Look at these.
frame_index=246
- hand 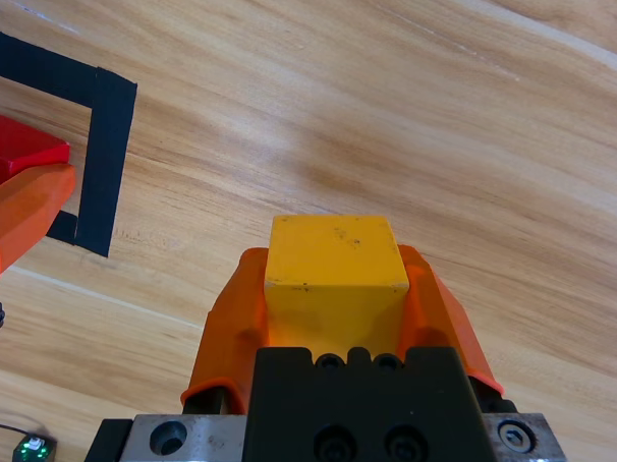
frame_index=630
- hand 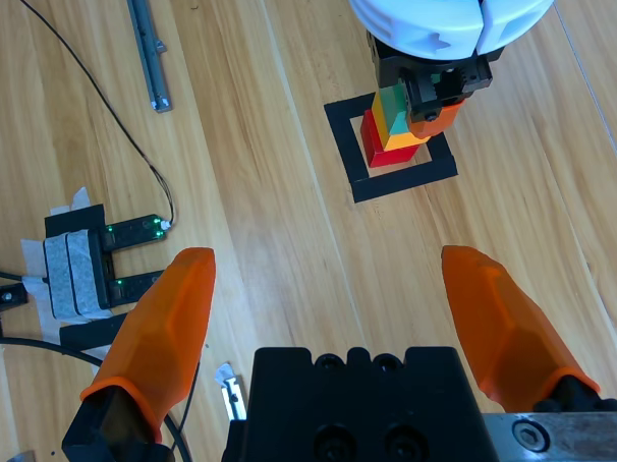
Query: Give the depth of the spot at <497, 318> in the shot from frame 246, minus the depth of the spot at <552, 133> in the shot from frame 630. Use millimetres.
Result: -146
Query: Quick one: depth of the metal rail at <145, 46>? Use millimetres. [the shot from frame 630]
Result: 388
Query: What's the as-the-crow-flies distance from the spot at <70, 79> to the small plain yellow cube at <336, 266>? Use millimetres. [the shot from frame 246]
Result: 167
